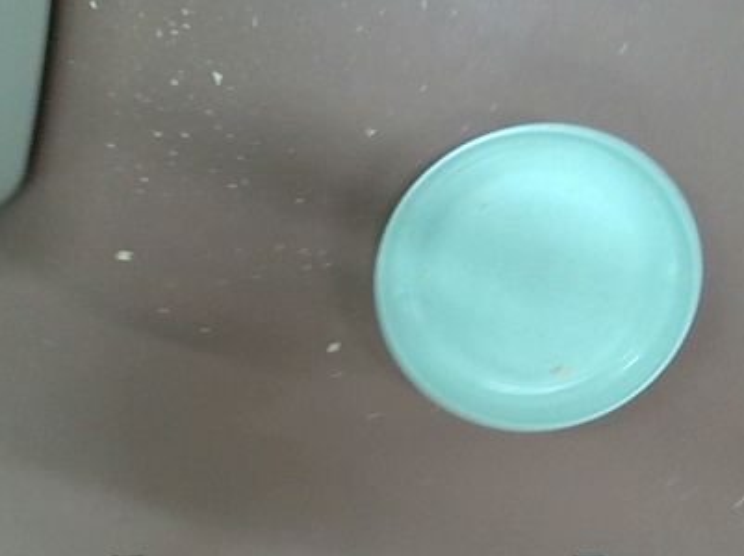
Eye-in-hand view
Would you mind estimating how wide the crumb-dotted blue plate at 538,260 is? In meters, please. 0.204 metres
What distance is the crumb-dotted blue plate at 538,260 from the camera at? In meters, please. 0.463 metres
